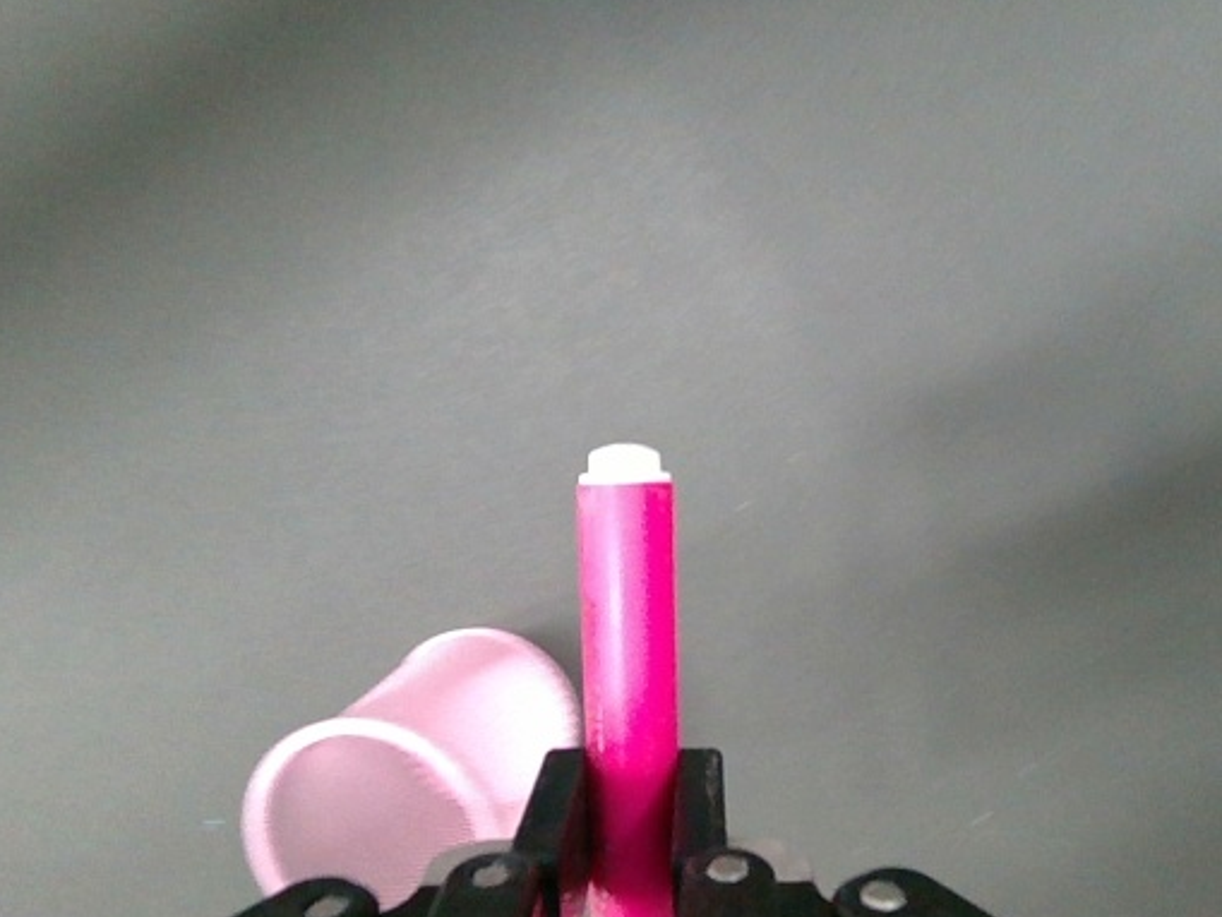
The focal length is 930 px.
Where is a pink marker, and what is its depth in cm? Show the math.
Position in the image: (625, 495)
Edge pixels: (587, 752), (675, 750)
Size in pixels = sqrt((675 - 587)^2 + (752 - 750)^2) = 88 px
True size ≈ 1.4 cm
Distance from the camera = focal length * true size / size in pixels = 930 * 1.4 / 88 = 14.8 cm
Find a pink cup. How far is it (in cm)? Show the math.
Position in the image: (390, 807)
Edge pixels: (261, 882), (563, 674)
Size in pixels = sqrt((563 - 261)^2 + (882 - 674)^2) = 367 px
True size ≈ 13.1 cm
Distance from the camera = focal length * true size / size in pixels = 930 * 13.1 / 367 = 33.2 cm
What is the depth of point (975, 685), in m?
0.36
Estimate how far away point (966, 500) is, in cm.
34.4
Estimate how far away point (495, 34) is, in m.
0.34
